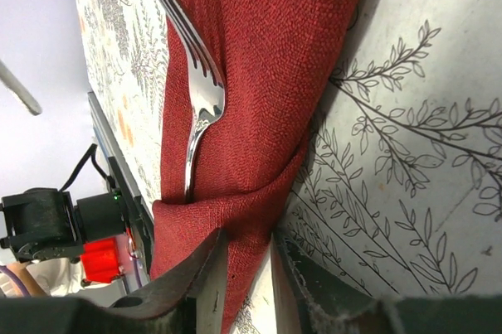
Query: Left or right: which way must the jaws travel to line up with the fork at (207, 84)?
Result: Left
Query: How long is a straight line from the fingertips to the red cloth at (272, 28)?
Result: 0.082m
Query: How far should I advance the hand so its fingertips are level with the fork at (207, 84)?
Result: 0.044m
